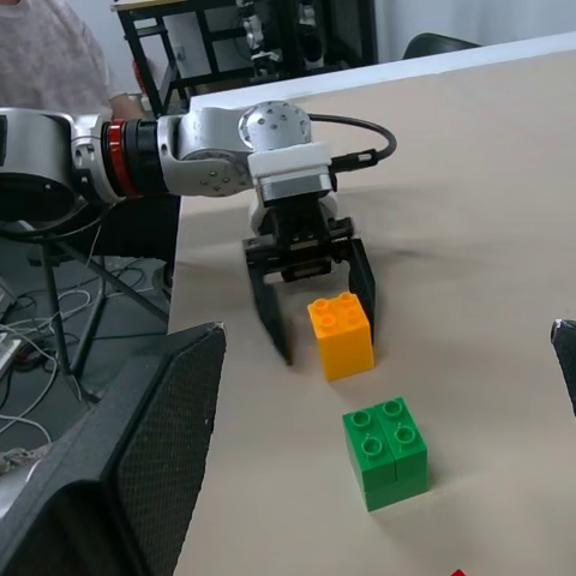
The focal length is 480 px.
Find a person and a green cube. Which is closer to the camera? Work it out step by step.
Person: at (39, 49), depth ≈ 93.1 cm
Green cube: at (385, 454), depth ≈ 20.0 cm
Comparison: 20.0 < 93.1
Closer to the camera: green cube
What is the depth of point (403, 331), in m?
0.304
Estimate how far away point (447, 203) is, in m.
0.424
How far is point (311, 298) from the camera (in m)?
0.342
